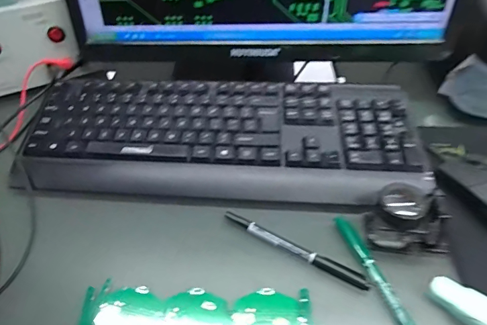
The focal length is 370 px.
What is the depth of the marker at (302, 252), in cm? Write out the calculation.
Opposite edges: (225, 213), (369, 286)
Actual span parallel to the image plane ~ 14.7 cm
Span in the image = sqrt((369 - 225)**2 + (286 - 213)**2) = 161 px
Distance from the camera = focal length * actual span / span in the image = 370 * 14.7 / 161 = 33.8 cm
